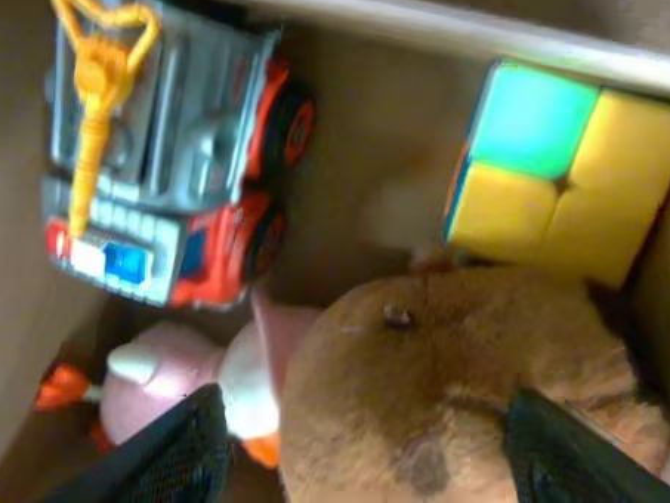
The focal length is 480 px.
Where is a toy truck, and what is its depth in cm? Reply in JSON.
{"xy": [184, 110], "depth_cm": 11.8}
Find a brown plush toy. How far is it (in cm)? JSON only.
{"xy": [423, 349], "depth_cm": 10.6}
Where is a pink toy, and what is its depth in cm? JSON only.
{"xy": [170, 361], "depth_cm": 17.7}
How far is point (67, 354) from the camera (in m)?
0.179
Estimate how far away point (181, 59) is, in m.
0.112
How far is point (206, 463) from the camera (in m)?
0.085
